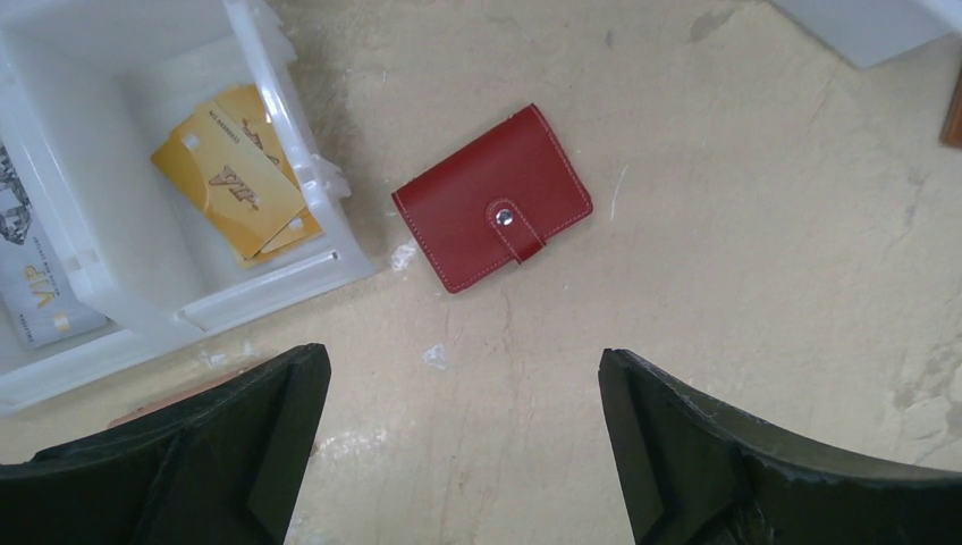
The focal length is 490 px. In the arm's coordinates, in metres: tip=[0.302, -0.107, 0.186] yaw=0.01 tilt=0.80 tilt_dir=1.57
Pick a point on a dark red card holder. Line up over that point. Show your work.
Dark red card holder: at (499, 198)
Going straight down, the gripper lands at: (469, 301)
Offset right in the image ≈ 0.017 m
Offset up in the image ≈ 0.065 m
Image right, in the arm's axes = (cos(yaw), sin(yaw)) = (cos(0.01), sin(0.01)) = (1.000, 0.010)
Image up, in the arm's axes = (-sin(yaw), cos(yaw)) = (-0.010, 1.000)
Move = offset right × image right + offset up × image up = 0.017 × (1.000, 0.010) + 0.065 × (-0.010, 1.000) = (0.016, 0.065) m
New position = tip + move = (0.302, -0.107) + (0.016, 0.065) = (0.318, -0.042) m
Distance to move = √(0.016² + 0.065²) = 0.067 m
Already lined up (within 0.02 m)? 0.067 ≥ 0.02, so no
